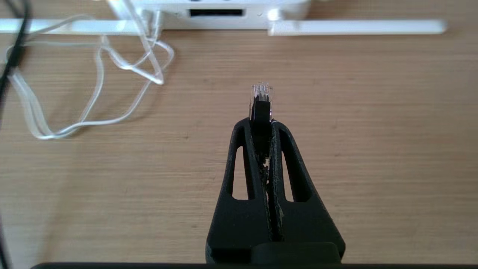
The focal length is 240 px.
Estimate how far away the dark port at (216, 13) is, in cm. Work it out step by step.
Real span ≈ 5.5 cm
Edge pixels: (189, 13), (244, 13)
Span in the image = 244 - 189 = 55 px
Distance from the camera = focal length * real span / span in the image = 240 * 5.5 / 55 = 24.0 cm
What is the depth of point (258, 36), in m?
0.265
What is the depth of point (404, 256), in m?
0.180
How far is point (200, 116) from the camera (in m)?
0.233
